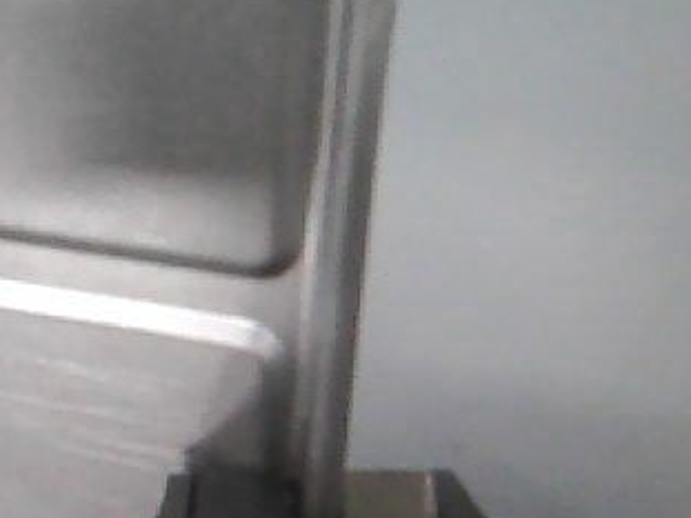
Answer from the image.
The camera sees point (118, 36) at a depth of 11 centimetres.
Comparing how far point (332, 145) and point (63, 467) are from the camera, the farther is point (63, 467).
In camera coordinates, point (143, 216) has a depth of 12 centimetres.
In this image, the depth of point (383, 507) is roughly 10 centimetres.
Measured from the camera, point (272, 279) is 12 centimetres away.
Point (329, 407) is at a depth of 12 centimetres.
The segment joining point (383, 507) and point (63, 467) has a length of 5 centimetres.
